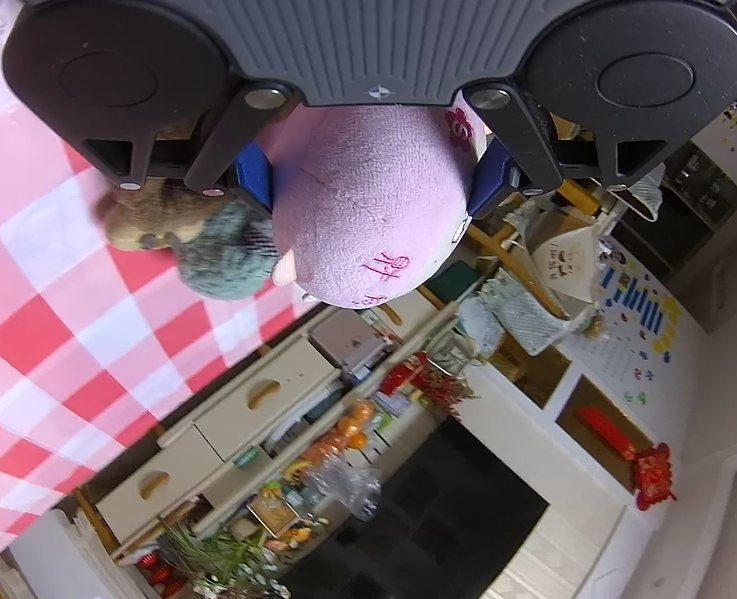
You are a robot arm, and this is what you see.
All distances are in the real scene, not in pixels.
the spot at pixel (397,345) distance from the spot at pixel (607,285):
1.59 metres
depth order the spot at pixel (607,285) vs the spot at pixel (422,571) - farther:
the spot at pixel (607,285)
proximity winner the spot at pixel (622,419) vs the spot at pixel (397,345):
the spot at pixel (397,345)
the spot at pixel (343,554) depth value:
1.15 metres
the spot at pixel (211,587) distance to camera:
0.89 metres
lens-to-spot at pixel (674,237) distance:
3.09 metres
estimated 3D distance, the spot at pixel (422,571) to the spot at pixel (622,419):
1.25 metres
